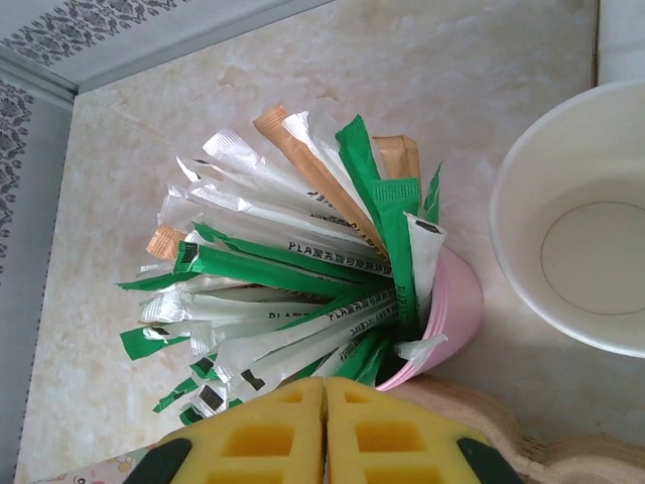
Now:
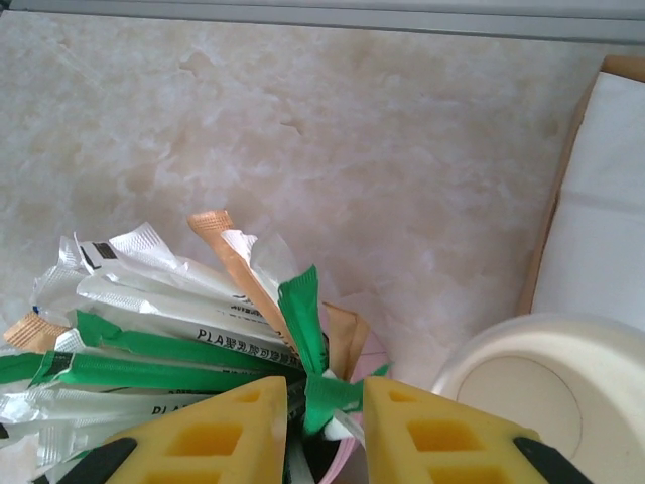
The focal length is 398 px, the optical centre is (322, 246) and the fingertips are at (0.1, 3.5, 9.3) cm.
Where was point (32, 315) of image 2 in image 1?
[163, 226]
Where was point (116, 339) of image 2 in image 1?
[226, 239]
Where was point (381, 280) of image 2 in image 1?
[446, 201]
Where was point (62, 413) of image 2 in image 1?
[202, 314]
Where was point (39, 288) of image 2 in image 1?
[162, 215]
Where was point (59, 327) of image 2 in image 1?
[183, 234]
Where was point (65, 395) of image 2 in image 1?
[200, 299]
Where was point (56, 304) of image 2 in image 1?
[177, 225]
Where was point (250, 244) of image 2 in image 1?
[305, 120]
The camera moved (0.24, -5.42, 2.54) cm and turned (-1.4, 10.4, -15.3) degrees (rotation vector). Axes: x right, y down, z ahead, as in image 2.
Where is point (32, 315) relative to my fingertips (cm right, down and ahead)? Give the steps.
In image 1: (163, 226)
Lens distortion: small
Corrected for the turn = (163, 226) rotated by (1.4, -10.4, 15.3) degrees = (86, 158)
Shift in y = 158 - 315 = -157 px
Pixels from centre = 158 - 246 = -88 px
Depth = (focal length · move down - pixels from centre · move ahead) / shift = (398 · (-5.42) - (-88) · 2.54) / (-157) = (-2157.16 - (-223.52)) / (-157) = -1933.64 / (-157) = 12.3 cm
Right of the camera ≈ -9.1 cm
Down from the camera ≈ 2.2 cm
Offset = (right, down, depth) - fingertips = (-9.1, 2.2, 12.3) - (0.1, 3.5, 9.3) = (-9.2, -1.3, 3.0) cm
Between the fingers? no
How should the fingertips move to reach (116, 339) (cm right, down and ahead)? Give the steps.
In image 1: (226, 239)
Lens distortion: small
Corrected for the turn = (226, 239) rotated by (1.4, -10.4, 15.3) degrees = (153, 192)
Shift in y = 192 - 339 = -147 px
Pixels from centre = 192 - 246 = -54 px
Depth = (focal length · move down - pixels from centre · move ahead) / shift = (398 · (-5.42) - (-54) · 2.54) / (-147) = (-2157.16 - (-137.16)) / (-147) = -2020 / (-147) = 13.7 cm
Right of the camera = (x - centre x) · depth / focal length = (116 - 322) · 13.7 / 398 = -7.1 cm
Down from the camera = (y - centre y) · depth / focal length = (339 - 246) · 13.7 / 398 = 3.2 cm
Offset = (right, down, depth) - fingertips = (-7.1, 3.2, 13.7) - (0.1, 3.5, 9.3) = (-7.2, -0.3, 4.4) cm
Between the fingers? no
